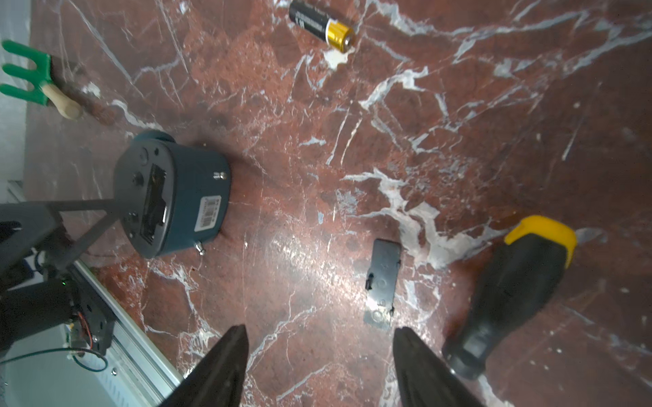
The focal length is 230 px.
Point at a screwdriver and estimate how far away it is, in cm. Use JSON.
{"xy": [521, 274], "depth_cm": 10.6}
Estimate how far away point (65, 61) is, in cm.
32.4
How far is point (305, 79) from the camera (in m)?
0.170
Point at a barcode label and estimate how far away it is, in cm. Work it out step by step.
Location: (209, 205)
Opposite edges: (204, 230), (211, 196)
Size in the image = √((211 − 204)² + (230 − 196)²) = 35 px
Physical size ≈ 2.9 cm
Depth = focal length × physical size ÷ size in the image = 230 × 2.9 ÷ 35 = 19.1 cm
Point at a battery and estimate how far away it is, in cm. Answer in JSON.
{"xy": [309, 17], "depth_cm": 15.2}
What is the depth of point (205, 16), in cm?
20.7
